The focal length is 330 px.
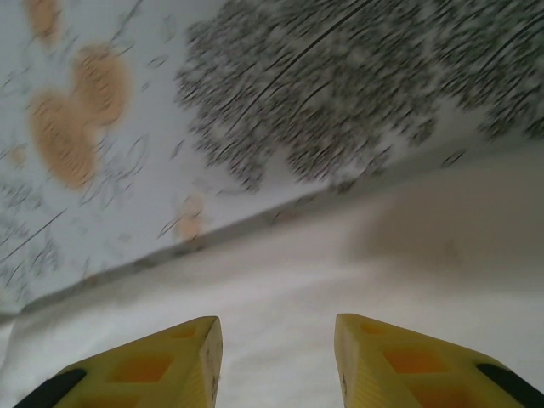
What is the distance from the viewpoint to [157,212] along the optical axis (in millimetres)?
146

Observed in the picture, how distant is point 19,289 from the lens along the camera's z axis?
233mm

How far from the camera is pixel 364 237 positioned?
10.8 centimetres

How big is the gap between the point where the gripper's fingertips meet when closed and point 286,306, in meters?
0.040

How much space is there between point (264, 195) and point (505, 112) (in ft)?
0.243

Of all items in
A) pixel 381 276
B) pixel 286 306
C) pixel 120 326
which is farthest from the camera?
pixel 120 326

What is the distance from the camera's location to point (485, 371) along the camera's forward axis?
0.197 ft

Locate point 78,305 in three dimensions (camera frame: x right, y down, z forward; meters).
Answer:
(-0.122, 0.063, 0.204)

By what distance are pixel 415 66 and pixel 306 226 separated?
2.32 inches

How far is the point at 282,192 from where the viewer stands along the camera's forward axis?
11.5cm

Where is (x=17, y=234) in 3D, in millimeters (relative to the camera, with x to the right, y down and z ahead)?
(-162, 19, 207)

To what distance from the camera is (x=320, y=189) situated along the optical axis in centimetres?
10.9

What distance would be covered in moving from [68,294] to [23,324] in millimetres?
82

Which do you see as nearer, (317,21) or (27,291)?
(317,21)

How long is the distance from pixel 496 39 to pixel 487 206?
42 mm

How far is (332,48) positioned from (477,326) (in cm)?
9.5

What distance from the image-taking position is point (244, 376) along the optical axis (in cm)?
16.1

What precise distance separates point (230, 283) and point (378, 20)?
0.358ft

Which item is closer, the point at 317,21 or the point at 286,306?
the point at 317,21

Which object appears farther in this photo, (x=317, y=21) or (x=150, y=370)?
(x=317, y=21)

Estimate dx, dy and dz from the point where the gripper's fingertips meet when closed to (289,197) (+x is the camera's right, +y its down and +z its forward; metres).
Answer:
(0.004, -0.038, 0.022)

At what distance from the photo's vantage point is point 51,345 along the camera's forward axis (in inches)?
9.38

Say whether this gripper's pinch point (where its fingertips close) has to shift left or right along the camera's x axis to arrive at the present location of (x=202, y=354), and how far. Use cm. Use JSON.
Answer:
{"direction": "left", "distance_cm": 1.7}

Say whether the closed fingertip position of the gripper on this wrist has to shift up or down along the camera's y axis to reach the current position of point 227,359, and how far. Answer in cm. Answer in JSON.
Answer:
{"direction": "down", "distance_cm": 4.0}

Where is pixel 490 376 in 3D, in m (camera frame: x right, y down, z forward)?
(0.039, 0.031, 0.059)

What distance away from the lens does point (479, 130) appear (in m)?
0.084

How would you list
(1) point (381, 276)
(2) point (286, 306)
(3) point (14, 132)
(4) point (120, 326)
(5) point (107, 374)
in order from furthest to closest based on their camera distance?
(4) point (120, 326) → (3) point (14, 132) → (2) point (286, 306) → (1) point (381, 276) → (5) point (107, 374)
